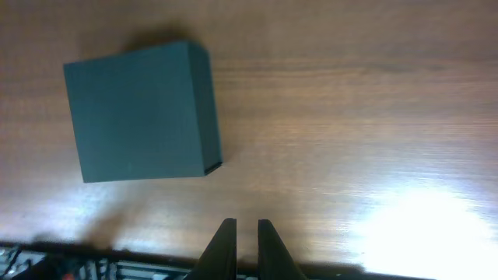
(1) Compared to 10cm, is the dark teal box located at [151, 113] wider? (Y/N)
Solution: Y
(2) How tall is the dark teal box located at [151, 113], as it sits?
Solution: ~8.5cm
